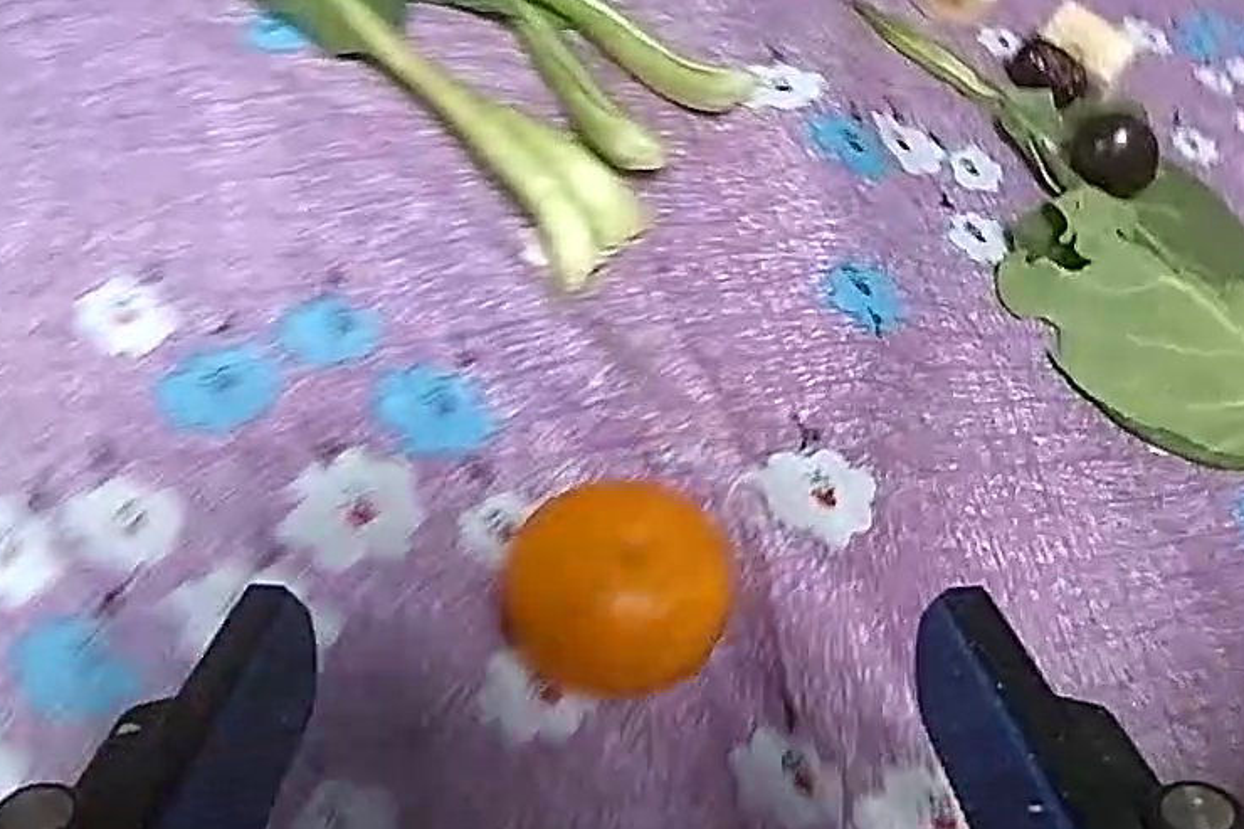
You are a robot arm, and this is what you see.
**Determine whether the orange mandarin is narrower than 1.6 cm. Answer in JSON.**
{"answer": false}

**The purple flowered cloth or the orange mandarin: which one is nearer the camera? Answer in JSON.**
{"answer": "orange mandarin"}

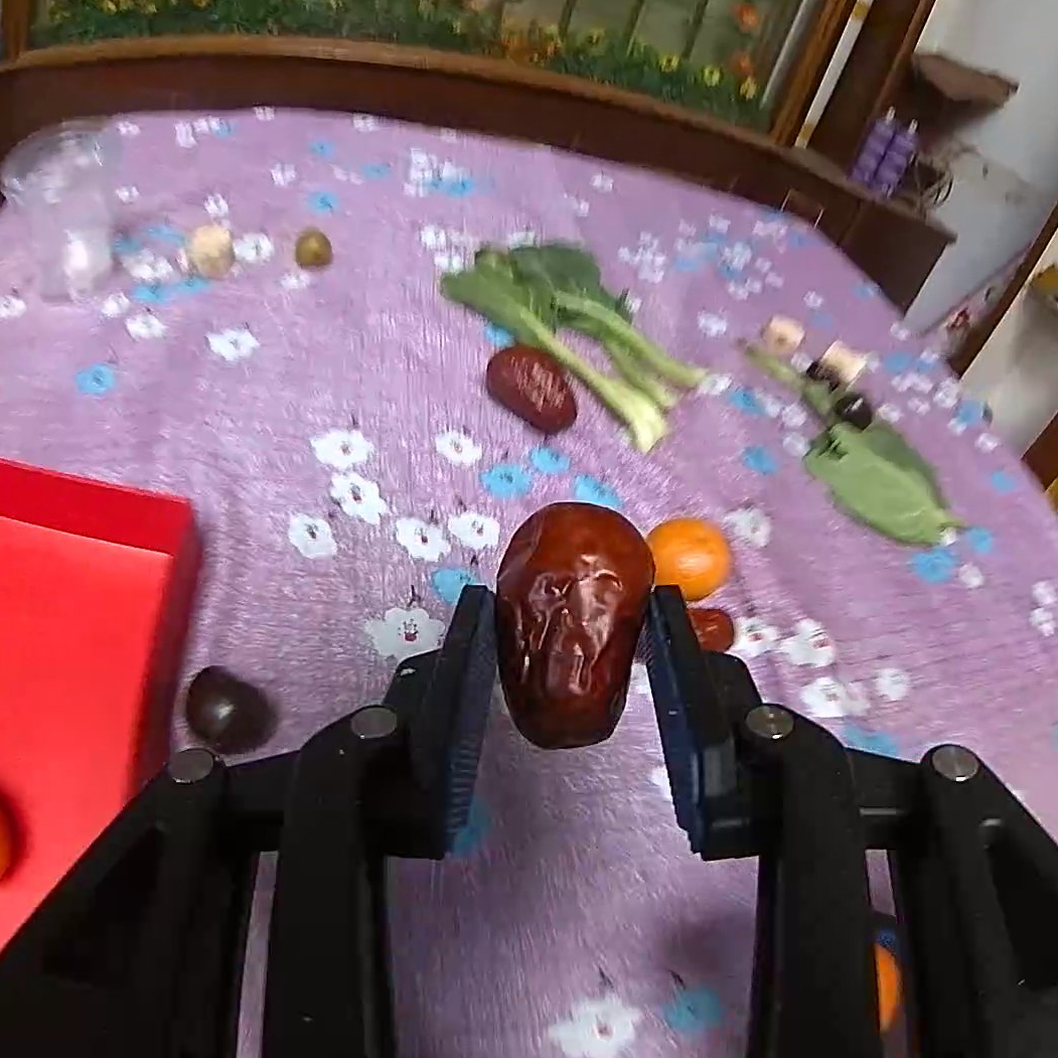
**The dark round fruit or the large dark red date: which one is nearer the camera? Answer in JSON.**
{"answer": "large dark red date"}

